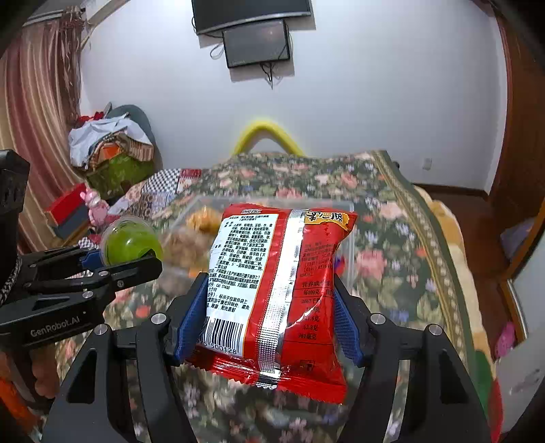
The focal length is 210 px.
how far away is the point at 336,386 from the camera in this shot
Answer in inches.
Roughly 2.8 in from the viewpoint.
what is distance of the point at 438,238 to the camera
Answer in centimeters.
The camera is 25.9 cm from the point at 438,238.
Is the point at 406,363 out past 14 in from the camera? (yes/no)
no
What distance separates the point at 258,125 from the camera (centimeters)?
Close to 130.2 cm.
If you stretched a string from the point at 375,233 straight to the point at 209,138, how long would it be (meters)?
It comes to 1.413 m.
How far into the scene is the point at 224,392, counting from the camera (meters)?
The depth is 0.161 m.
